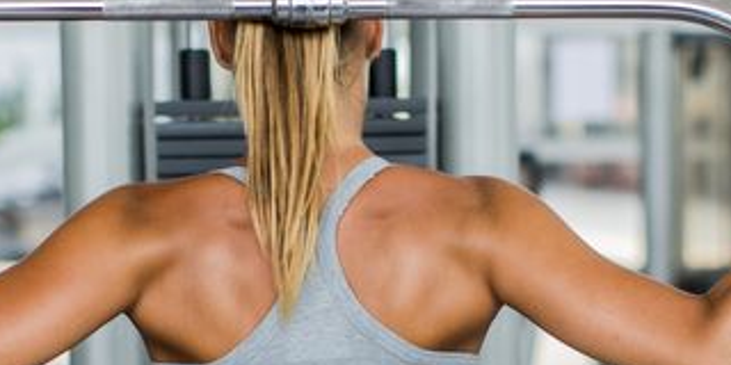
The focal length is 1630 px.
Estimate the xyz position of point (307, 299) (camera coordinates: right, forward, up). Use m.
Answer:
(-0.04, 1.12, -0.08)

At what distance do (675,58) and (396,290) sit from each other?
491 cm

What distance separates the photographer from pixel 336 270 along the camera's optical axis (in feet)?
3.70

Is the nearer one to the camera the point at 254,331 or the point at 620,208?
the point at 254,331

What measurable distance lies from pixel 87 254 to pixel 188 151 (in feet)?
2.87

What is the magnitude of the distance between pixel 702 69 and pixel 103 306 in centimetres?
458

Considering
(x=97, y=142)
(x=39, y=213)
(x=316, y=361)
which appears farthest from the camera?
(x=39, y=213)

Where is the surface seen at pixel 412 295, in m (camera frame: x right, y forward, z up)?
(0.03, 1.13, -0.08)

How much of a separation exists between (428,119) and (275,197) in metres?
0.88

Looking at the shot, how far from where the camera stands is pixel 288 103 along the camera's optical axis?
1155mm

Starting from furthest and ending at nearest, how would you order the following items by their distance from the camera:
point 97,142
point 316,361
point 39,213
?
point 39,213 > point 97,142 > point 316,361

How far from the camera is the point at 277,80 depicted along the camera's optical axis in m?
1.17

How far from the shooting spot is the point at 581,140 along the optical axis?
6097mm

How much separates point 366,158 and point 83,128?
3.01 ft

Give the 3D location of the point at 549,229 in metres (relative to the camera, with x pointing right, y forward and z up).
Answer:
(0.13, 1.15, -0.03)

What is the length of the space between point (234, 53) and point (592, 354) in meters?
0.34

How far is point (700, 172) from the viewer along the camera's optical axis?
19.8 feet

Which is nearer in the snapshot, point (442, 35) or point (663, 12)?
point (663, 12)

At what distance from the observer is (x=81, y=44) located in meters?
2.04

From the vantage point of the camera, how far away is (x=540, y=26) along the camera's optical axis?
5919mm

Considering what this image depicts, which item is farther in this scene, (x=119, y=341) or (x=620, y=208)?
(x=620, y=208)

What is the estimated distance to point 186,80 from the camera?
2.03 metres

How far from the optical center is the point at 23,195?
19.3 ft
